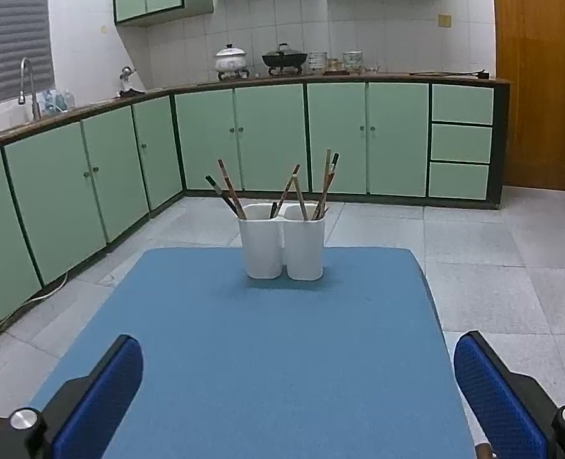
Question: Work out how far the white two-compartment holder near (283, 250) is from point (529, 335). I need it in m.
Answer: The segment joining the white two-compartment holder near (283, 250) and point (529, 335) has a length of 1.02m.

Question: If I'm looking through this camera, how far away is the white two-compartment holder near (283, 250) (m)?
Answer: The depth of the white two-compartment holder near (283, 250) is 0.69m.

Question: How far is it from point (498, 218) over to point (100, 202) (m)?
Answer: The real-world distance between point (498, 218) and point (100, 202) is approximately 2.21m.

Question: Which of the two, the blue-clothed table near (273, 382) or point (498, 218), is further from the camera?
Answer: Measured from the camera, the farther of the blue-clothed table near (273, 382) and point (498, 218) is point (498, 218).

Question: Checking: how far is point (353, 96) from my camera right now (m)?
Answer: In this image, the depth of point (353, 96) is roughly 2.10m.

